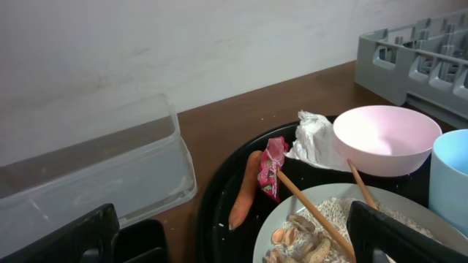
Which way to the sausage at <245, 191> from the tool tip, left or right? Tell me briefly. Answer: Should be right.
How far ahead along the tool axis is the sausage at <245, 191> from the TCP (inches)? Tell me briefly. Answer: 6.8 inches from the fingertips.
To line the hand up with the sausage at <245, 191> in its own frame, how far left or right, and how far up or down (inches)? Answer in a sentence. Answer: Go 0.6 inches to the right and 5.2 inches down.
